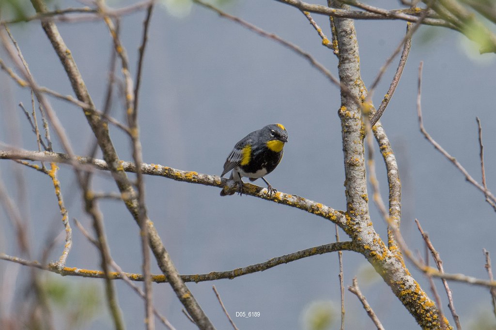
- Quick check: width of the thin twig located at (341, 279)? Reply in plain English.
- I'd put it at 0.6 cm.
- Before I do anything, I need to know how wide the branch located at (365, 304) is. Reply in plain English.
- My estimate is 0.7 cm.
